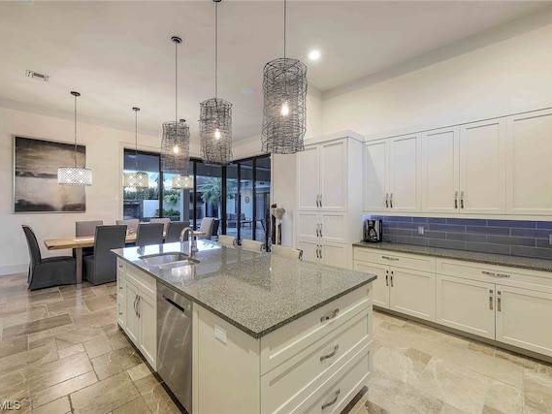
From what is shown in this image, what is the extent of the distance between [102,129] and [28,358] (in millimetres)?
4894

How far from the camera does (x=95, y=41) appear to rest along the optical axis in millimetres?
2957

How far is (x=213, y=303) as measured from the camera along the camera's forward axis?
4.53 feet

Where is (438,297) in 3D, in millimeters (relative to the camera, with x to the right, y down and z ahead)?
(1770, 983, 2907)

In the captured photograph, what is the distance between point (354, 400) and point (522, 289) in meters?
1.88

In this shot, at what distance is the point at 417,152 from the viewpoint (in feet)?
10.6

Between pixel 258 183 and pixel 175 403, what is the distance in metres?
5.43

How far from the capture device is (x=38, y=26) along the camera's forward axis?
2.71 m

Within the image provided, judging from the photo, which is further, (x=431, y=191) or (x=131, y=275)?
(x=431, y=191)

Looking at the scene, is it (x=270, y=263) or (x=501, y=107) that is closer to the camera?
(x=270, y=263)

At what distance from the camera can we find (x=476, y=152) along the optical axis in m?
2.87

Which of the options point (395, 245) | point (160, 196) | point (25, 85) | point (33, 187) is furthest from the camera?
point (160, 196)

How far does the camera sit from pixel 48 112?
16.4 feet

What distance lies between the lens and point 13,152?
15.3 feet

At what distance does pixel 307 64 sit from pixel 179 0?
181 centimetres

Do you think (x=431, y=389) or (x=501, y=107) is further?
(x=501, y=107)

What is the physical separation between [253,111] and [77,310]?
4372 mm

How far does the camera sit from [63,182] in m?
4.17

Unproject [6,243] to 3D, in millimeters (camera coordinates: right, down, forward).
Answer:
(-4993, 680, 4624)

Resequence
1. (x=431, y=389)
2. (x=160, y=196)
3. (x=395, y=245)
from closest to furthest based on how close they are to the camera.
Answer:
(x=431, y=389), (x=395, y=245), (x=160, y=196)

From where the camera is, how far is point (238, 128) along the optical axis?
630 cm

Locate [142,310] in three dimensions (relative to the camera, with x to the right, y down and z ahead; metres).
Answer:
(-1.13, 0.88, 2.15)

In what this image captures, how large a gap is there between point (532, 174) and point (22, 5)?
5176 millimetres
